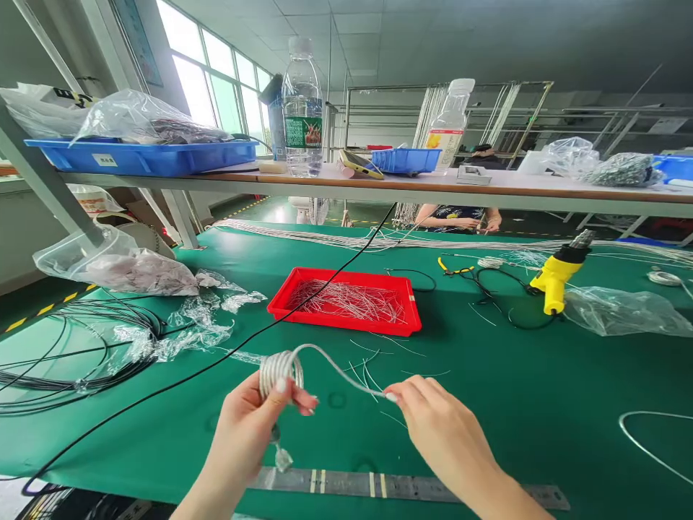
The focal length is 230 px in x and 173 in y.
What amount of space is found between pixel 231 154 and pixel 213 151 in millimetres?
67

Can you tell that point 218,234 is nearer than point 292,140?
No

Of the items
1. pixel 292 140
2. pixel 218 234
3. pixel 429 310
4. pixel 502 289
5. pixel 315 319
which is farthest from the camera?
pixel 218 234

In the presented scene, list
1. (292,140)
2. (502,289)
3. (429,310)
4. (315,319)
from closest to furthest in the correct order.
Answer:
(292,140) < (315,319) < (429,310) < (502,289)

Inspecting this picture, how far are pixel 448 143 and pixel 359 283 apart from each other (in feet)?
1.71

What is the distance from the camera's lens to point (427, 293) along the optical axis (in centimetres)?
78.4

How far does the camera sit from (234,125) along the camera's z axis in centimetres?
442.6

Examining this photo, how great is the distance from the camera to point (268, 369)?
24.5cm

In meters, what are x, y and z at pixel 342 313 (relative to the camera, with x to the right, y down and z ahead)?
(-0.014, 0.194, 0.637)

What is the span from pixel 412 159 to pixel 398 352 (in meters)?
0.54

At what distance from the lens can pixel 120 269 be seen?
1.854 feet

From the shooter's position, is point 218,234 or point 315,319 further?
point 218,234

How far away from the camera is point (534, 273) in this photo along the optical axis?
95.2 centimetres

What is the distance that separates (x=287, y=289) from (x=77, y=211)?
544 millimetres

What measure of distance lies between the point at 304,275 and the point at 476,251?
0.80m

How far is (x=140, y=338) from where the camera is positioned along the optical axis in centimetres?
50.1

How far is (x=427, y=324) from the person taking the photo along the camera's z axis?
0.65 meters

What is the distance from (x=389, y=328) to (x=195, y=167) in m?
0.62

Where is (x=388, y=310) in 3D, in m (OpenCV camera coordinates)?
(0.115, 0.188, 0.667)

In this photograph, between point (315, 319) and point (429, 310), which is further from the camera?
point (429, 310)

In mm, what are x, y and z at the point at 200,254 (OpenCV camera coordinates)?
(-615, -30, 931)

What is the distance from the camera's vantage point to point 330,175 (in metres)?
0.44

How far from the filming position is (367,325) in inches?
23.14
